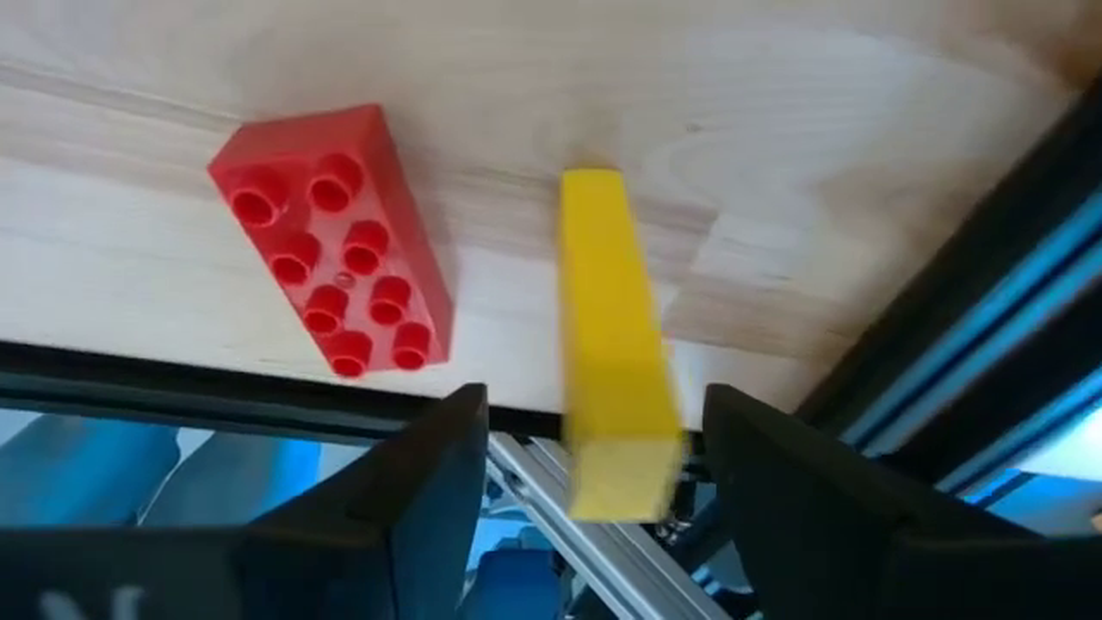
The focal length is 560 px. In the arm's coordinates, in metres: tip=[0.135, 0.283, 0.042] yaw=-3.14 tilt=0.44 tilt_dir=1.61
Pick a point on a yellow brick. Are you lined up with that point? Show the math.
Yellow brick: at (606, 341)
Spot straight below the gripper: (601, 402)
Offset right in the image ≈ -0.001 m
Offset up in the image ≈ 0.022 m
Image right, in the arm's axes = (cos(yaw), sin(yaw)) = (cos(-3.14), sin(-3.14)) = (-1.000, -0.002)
Image up, in the arm's axes = (-sin(yaw), cos(yaw)) = (0.002, -1.000)
Move = offset right × image right + offset up × image up = -0.001 × (-1.000, -0.002) + 0.022 × (0.002, -1.000) = (0.001, -0.022) m
Goal = tip + move = (0.135, 0.283) + (0.001, -0.022) = (0.136, 0.261) m
Distance to move = √(0.001² + (-0.022)²) = 0.022 m
Lined up (within 0.02 m)? 0.022 ≥ 0.02, so no
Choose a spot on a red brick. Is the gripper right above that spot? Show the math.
Red brick: at (336, 240)
Spot straight below the gripper: (601, 402)
Offset right in the image ≈ -0.055 m
Offset up in the image ≈ 0.016 m
Image right, in the arm's axes = (cos(yaw), sin(yaw)) = (cos(-3.14), sin(-3.14)) = (-1.000, -0.002)
Image up, in the arm's axes = (-sin(yaw), cos(yaw)) = (0.002, -1.000)
Move = offset right × image right + offset up × image up = -0.055 × (-1.000, -0.002) + 0.016 × (0.002, -1.000) = (0.055, -0.016) m
Goal = tip + move = (0.135, 0.283) + (0.055, -0.016) = (0.190, 0.267) m
Distance to move = √(0.055² + (-0.016)²) = 0.057 m
Lined up (within 0.02 m)? 0.057 ≥ 0.02, so no
